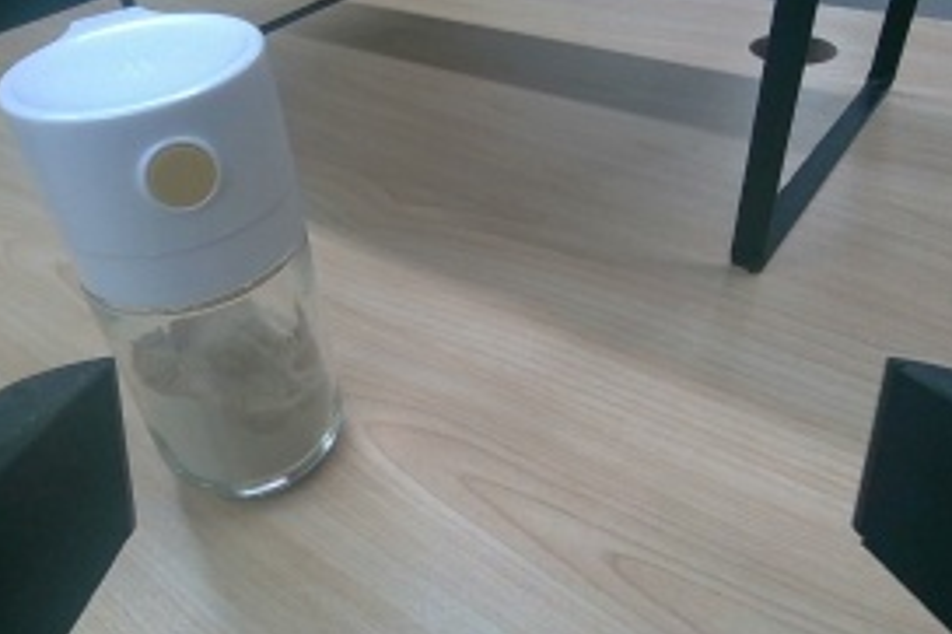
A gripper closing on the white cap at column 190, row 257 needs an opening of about 0.06 meters.
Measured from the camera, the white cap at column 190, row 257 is 0.20 meters away.
